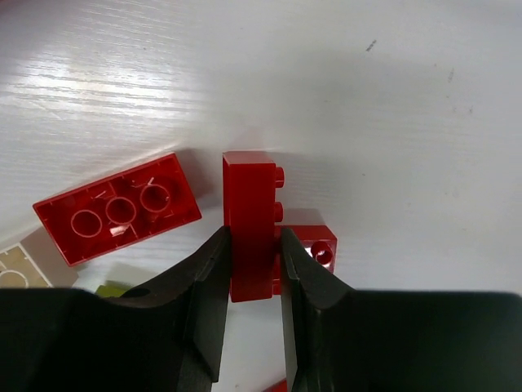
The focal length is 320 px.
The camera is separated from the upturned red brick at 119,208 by 14.0 centimetres.
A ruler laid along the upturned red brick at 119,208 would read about 6.4 centimetres.
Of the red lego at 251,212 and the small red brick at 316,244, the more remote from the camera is the small red brick.
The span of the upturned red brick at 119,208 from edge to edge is 3.2 centimetres.
